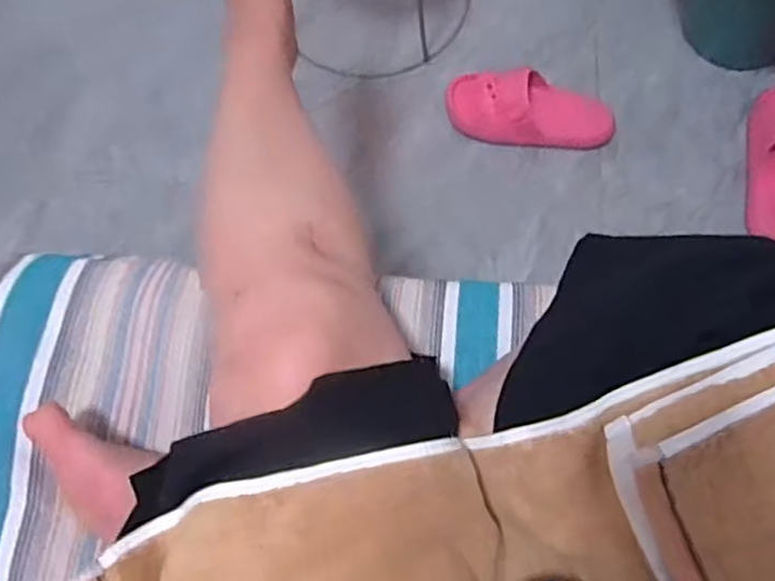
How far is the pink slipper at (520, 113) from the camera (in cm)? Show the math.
Edge pixels: (445, 101), (612, 112)
Physical span across the line of sight ≈ 26.9 cm
Apparent span = √((612 − 445)² + (112 − 101)²) = 167 px
Focal length ≈ 690 px
Depth = focal length × physical span / apparent span = 690 × 26.9 / 167 = 111.1 cm
